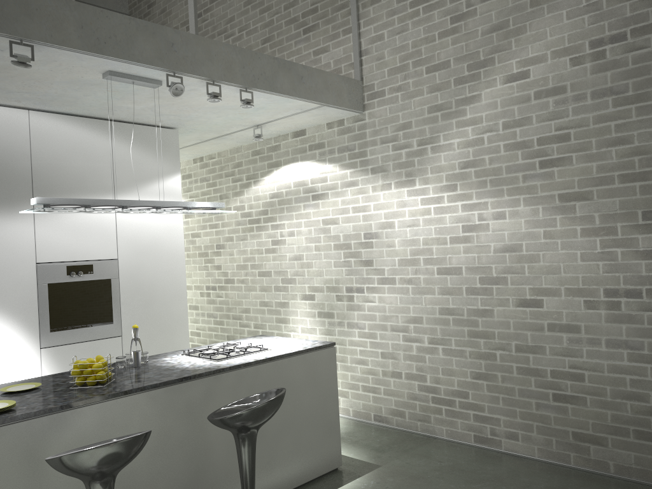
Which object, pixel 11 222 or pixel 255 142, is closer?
pixel 11 222

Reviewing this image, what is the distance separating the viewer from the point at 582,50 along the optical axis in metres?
4.02

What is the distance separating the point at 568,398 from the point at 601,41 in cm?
257

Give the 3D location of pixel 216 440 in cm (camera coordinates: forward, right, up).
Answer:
(356, -69, -124)

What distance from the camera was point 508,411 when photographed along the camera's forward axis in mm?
4494

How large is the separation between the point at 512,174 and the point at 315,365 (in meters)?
2.12

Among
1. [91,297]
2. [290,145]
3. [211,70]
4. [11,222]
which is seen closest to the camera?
[211,70]

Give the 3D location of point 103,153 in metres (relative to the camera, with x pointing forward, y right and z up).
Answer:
(5.08, -2.00, 0.82)

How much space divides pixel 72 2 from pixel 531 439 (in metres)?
4.42

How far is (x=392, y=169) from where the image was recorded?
5.20 m

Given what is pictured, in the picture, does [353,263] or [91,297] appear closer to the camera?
[91,297]

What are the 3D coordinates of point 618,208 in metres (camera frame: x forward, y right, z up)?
(3.89, 2.02, 0.25)

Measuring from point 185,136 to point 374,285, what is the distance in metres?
2.60

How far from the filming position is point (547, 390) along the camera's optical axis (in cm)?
428

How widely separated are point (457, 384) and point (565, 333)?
1050 mm

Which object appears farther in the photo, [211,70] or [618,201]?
[211,70]

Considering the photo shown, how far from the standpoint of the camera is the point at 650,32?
3.73m

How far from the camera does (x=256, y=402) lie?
11.0 ft

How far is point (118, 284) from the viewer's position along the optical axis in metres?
5.12

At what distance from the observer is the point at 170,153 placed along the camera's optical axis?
557 cm

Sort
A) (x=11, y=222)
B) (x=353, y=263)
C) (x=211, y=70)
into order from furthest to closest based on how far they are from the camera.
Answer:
(x=353, y=263) → (x=11, y=222) → (x=211, y=70)

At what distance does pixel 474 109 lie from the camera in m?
4.62

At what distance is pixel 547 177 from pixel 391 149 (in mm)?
1491
